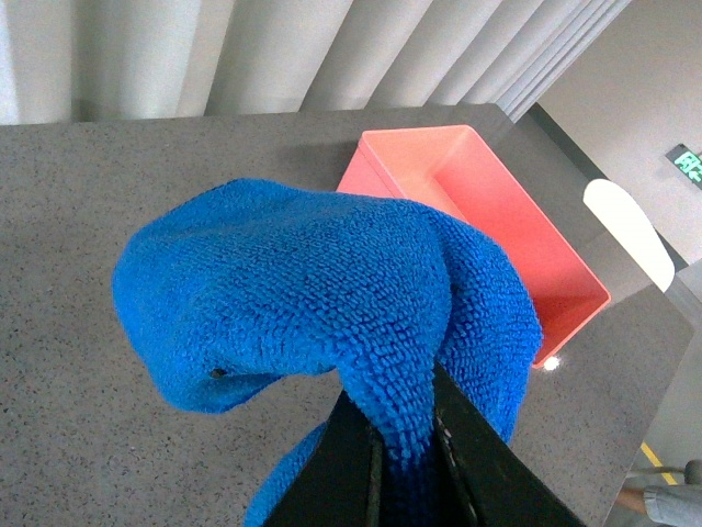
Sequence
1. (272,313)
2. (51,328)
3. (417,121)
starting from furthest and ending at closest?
(417,121) → (51,328) → (272,313)

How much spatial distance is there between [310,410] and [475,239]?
320 mm

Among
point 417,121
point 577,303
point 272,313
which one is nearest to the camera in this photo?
point 272,313

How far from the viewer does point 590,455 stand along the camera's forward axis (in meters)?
0.53

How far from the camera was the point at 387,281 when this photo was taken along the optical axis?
3.42 inches

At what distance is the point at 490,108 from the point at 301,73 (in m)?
0.65

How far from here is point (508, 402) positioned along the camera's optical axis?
0.11m

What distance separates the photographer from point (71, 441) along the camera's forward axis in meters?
0.30

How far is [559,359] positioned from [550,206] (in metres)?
0.41

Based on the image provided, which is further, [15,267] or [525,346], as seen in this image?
[15,267]

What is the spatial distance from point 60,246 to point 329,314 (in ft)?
1.30

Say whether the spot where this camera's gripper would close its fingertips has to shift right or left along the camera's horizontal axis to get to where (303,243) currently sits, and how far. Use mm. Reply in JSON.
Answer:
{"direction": "left", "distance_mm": 19}

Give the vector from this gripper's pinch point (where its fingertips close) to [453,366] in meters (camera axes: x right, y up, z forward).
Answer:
(0.016, -0.002, 0.004)

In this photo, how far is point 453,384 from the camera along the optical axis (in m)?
0.08

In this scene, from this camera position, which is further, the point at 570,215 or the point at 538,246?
the point at 570,215

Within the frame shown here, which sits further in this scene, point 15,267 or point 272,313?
point 15,267

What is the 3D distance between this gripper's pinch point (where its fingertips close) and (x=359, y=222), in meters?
0.03

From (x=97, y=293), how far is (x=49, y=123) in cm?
21.3

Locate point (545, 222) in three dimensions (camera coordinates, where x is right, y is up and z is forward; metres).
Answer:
(0.270, 0.066, 0.603)

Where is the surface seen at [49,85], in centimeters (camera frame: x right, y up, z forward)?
(-29.2, 18.0, 42.1)

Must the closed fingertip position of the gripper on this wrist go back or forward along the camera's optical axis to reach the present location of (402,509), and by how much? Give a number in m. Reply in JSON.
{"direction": "back", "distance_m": 0.032}

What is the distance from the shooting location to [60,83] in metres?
0.43

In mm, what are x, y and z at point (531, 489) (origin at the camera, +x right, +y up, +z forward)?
(25, -30, 60)

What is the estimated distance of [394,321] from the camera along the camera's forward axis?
0.08 metres

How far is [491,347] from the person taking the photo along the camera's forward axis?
0.11 m

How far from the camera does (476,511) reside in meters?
0.06

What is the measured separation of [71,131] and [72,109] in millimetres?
43
